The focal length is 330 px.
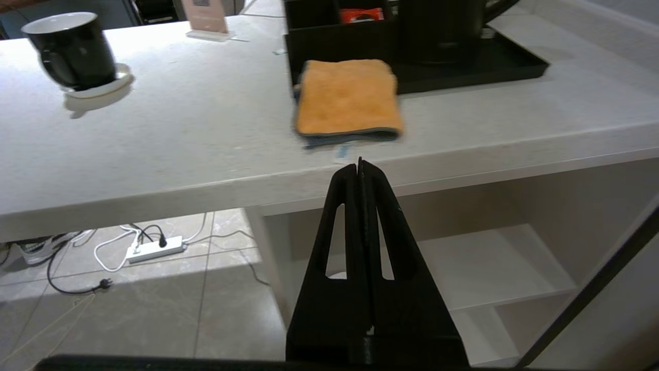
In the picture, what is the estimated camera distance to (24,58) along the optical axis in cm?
60.9

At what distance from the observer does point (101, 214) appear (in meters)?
0.33

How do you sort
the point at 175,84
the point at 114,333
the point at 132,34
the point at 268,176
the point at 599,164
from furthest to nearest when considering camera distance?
the point at 114,333
the point at 132,34
the point at 175,84
the point at 599,164
the point at 268,176

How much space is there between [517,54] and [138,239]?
4.663ft

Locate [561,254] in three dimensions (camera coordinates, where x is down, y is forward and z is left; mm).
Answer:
(129, 664, -465)

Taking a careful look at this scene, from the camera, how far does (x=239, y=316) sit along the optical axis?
1123 mm

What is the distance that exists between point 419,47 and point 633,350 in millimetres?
640

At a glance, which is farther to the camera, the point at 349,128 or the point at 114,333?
the point at 114,333

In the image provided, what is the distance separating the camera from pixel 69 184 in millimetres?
342

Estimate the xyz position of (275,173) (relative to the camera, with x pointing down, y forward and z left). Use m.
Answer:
(-0.017, 0.336, 0.056)

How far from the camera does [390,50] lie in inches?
19.97

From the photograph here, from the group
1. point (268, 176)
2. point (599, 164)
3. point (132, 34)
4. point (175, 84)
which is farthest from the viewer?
point (132, 34)

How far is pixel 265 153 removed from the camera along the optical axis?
14.26 inches

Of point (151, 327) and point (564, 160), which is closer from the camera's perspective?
point (564, 160)

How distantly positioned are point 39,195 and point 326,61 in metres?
0.39

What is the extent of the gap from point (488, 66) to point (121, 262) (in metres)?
1.40

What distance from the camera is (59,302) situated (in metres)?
1.20

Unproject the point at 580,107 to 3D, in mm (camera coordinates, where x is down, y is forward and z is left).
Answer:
(-100, 396, -301)

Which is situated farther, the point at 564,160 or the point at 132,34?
the point at 132,34

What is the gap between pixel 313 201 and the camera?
360 mm

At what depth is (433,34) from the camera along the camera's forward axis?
1.540 feet

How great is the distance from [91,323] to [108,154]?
1.07m

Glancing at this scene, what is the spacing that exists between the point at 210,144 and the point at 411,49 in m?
0.32
